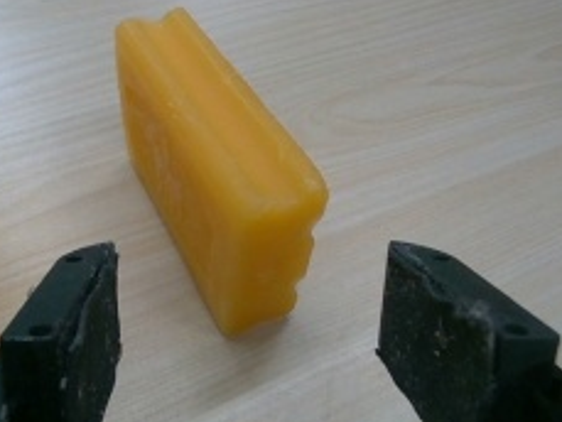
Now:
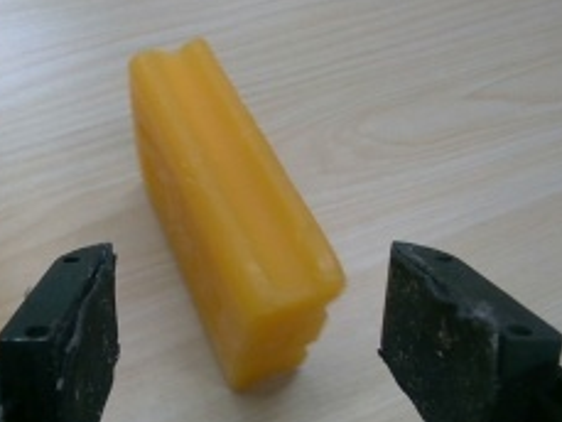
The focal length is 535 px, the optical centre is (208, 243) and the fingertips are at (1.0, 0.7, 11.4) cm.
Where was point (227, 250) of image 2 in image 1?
[214, 171]
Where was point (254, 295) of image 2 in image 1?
[241, 206]
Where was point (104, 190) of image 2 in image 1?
[92, 167]
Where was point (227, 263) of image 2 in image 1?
[215, 183]
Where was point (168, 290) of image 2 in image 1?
[157, 253]
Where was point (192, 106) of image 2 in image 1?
[176, 59]
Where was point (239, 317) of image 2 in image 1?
[227, 239]
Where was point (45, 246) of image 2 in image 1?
[37, 218]
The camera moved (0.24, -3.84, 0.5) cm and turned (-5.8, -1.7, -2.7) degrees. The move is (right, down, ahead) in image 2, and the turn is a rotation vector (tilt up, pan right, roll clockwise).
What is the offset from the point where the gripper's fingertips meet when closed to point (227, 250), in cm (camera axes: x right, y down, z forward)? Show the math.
Match in image 1: (214, 171)
Lens distortion: small
Without the rotation = (214, 171) rotated by (5.8, 1.7, 2.7) degrees = (235, 116)
Disparity in y = 116 − 250 = -134 px
Pixels from centre = 116 − 243 = -127 px
Depth = (focal length × move down − pixels from centre × move ahead) ÷ disparity = (535 × (-3.84) − (-127) × 0.5) ÷ (-134) = (-2054.4 − (-63.5)) ÷ (-134) = -1990.9 ÷ (-134) = 14.9 cm
Right of the camera = (x − centre x) × depth ÷ focal length = (227 − 208) × 14.9 ÷ 535 = 0.5 cm
Down from the camera = (y − centre y) × depth ÷ focal length = (250 − 243) × 14.9 ÷ 535 = 0.2 cm
From the fingertips = (right, down, depth) − fingertips = (0.5, 0.2, 14.9) − (1.0, 0.7, 11.4) = (-0.5, -0.5, 3.5) cm
Between the fingers? no
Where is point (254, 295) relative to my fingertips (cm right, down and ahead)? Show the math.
Match in image 1: (241, 206)
Lens distortion: small
Without the rotation = (241, 206) rotated by (5.8, 1.7, 2.7) degrees = (260, 153)
Disparity in y = 153 − 295 = -142 px
Pixels from centre = 153 − 243 = -90 px
Depth = (focal length × move down − pixels from centre × move ahead) ÷ disparity = (535 × (-3.84) − (-90) × 0.5) ÷ (-142) = (-2054.4 − (-45)) ÷ (-142) = -2009.4 ÷ (-142) = 14.2 cm
Right of the camera = (x − centre x) × depth ÷ focal length = (254 − 208) × 14.2 ÷ 535 = 1.2 cm
Down from the camera = (y − centre y) × depth ÷ focal length = (295 − 243) × 14.2 ÷ 535 = 1.4 cm
From the fingertips = (right, down, depth) − fingertips = (1.2, 1.4, 14.2) − (1.0, 0.7, 11.4) = (0.2, 0.7, 2.8) cm
Between the fingers? no
